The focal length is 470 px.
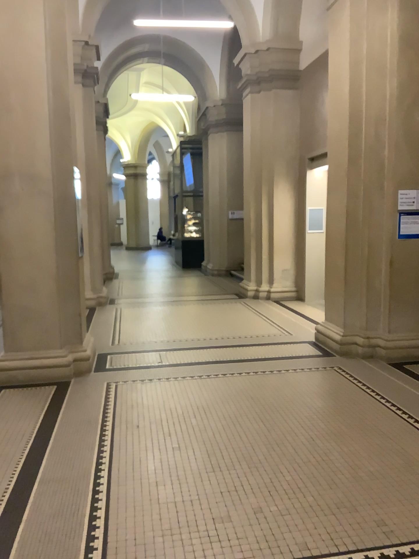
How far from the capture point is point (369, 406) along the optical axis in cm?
378

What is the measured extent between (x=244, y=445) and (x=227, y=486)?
0.52m

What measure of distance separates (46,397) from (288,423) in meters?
2.11

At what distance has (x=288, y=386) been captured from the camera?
4.27 meters

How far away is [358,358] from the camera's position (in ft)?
16.1

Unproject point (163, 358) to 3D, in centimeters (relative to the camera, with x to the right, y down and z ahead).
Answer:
(-48, 90, 499)

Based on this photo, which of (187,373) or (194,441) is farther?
(187,373)

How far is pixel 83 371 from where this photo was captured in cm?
470

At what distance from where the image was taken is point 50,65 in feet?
14.4

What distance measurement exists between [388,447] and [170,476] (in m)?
1.46

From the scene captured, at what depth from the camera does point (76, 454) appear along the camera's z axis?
3.07 meters

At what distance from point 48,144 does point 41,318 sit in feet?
5.48

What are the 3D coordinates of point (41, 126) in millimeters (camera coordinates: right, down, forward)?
(-1554, -1363, 4352)

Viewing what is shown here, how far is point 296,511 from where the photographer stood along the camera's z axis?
245cm

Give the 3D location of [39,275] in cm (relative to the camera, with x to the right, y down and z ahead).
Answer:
(-163, 2, 452)

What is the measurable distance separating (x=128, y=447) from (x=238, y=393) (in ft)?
4.16

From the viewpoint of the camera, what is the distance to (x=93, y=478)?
2.78 meters

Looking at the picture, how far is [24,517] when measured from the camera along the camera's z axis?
7.96 feet

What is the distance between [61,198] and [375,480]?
3.61 m
